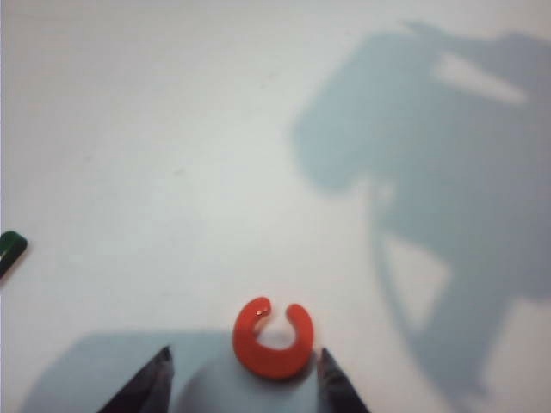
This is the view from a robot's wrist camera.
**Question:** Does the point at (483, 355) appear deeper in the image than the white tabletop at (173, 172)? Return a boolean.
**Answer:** false

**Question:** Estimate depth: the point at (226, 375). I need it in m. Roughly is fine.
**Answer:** Depth: 0.11 m.

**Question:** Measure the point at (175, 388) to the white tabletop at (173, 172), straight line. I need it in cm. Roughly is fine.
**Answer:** 7 cm or so.

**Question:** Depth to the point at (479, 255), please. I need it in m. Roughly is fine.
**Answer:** 0.13 m from the camera.

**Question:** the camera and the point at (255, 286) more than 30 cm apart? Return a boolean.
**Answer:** false

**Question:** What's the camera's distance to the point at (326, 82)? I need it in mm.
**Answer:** The depth is 166 mm.

